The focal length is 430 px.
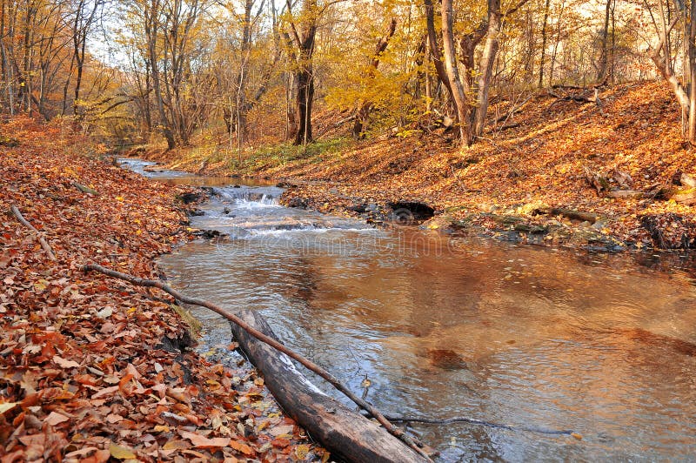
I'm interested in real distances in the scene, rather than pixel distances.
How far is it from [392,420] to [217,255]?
6.76 metres

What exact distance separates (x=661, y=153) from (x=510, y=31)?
726cm

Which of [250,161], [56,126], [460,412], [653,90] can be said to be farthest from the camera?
[250,161]

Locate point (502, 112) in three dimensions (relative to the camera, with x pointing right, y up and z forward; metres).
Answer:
(7.81, 6.01, 21.84)

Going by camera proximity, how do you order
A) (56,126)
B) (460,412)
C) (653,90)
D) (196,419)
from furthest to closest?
(56,126) → (653,90) → (460,412) → (196,419)

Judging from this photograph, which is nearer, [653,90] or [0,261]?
[0,261]

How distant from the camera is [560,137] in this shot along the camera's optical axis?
676 inches

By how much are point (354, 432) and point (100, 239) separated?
666 centimetres

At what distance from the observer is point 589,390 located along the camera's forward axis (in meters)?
4.47

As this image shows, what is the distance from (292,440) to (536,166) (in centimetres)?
1497

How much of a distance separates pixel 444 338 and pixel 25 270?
5051 millimetres

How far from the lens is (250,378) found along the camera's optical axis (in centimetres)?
443

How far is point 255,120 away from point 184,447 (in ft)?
114

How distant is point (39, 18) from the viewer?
2748 centimetres

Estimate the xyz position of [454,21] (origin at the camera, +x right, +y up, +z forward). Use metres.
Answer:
(4.90, 9.66, 19.84)

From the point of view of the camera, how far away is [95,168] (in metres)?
15.7

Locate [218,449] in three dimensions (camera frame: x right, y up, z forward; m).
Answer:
(-0.82, -1.39, 2.75)

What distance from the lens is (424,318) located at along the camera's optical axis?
20.9 feet

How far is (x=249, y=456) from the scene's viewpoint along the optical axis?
114 inches

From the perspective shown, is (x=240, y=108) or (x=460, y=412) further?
(x=240, y=108)

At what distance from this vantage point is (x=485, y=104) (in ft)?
58.9

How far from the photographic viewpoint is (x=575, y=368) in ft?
16.1
